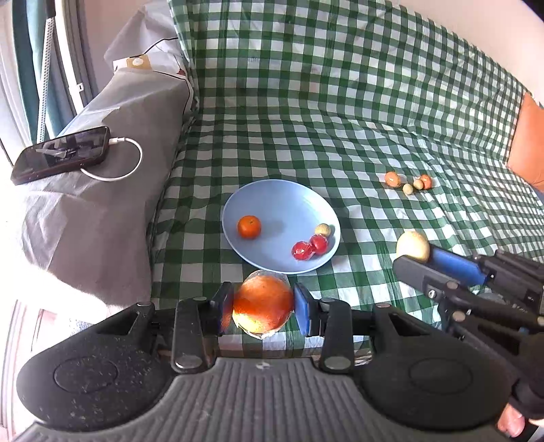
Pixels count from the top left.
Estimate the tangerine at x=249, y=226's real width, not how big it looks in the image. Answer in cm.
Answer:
3.9cm
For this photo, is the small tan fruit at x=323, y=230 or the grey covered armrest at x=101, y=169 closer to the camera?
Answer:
The grey covered armrest
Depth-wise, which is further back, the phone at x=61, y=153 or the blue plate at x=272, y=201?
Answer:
The blue plate
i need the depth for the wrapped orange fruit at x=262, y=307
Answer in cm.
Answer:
12.6cm
